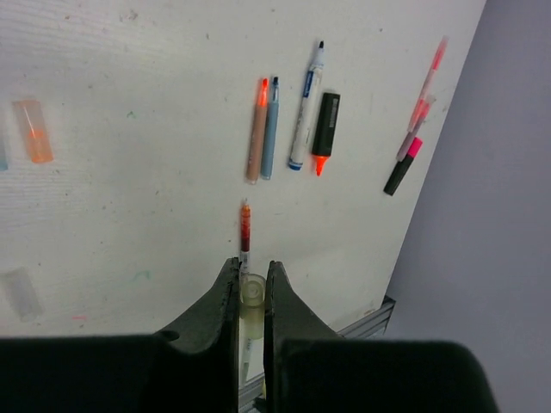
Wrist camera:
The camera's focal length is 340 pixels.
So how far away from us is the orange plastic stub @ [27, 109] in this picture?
8 inches

